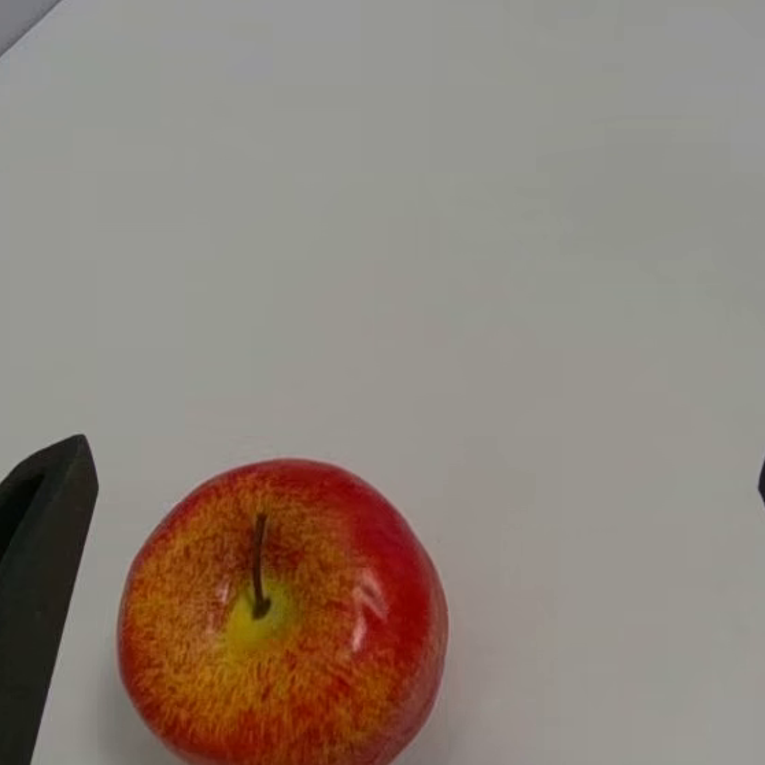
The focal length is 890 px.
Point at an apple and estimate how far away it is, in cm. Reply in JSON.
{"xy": [284, 598], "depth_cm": 19.5}
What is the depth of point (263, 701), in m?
0.18
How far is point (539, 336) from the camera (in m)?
0.29
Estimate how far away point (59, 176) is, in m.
0.37
